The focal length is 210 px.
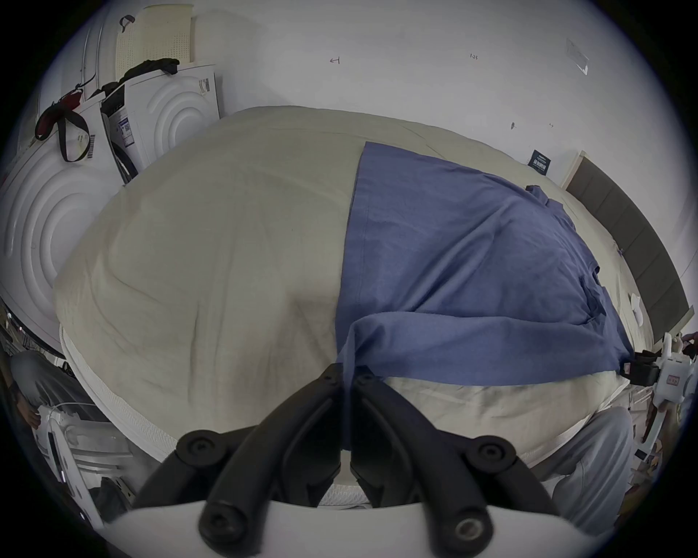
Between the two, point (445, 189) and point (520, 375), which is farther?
point (445, 189)

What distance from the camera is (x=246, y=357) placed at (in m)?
0.13

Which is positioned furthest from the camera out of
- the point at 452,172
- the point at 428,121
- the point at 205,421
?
the point at 428,121

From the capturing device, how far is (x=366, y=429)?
7.2 centimetres

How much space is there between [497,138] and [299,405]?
1365mm

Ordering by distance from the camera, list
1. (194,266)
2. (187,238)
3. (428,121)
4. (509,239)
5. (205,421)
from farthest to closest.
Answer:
1. (428,121)
2. (509,239)
3. (187,238)
4. (194,266)
5. (205,421)

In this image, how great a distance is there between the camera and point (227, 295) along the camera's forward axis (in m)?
0.16

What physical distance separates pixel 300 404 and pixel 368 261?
0.473 ft

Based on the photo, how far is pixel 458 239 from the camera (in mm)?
222

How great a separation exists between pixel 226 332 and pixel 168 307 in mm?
75

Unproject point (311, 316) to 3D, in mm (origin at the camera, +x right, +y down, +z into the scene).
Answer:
(-29, 28, 157)

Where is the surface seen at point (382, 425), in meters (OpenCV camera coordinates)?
(0.012, 0.052, 0.061)

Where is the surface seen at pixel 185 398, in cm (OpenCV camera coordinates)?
(-12.3, 8.9, 10.5)

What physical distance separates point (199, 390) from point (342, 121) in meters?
0.73

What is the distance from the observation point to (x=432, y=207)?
0.26 meters

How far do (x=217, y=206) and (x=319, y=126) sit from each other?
41.7 centimetres

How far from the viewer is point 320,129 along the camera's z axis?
1.465ft

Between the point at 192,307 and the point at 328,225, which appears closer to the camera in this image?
the point at 192,307

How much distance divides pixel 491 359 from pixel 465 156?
22.79 inches

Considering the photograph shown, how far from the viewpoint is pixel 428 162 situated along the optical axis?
35.6cm

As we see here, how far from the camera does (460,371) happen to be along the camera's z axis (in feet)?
0.42

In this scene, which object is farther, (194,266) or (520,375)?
(194,266)

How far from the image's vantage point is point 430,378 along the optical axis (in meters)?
0.13
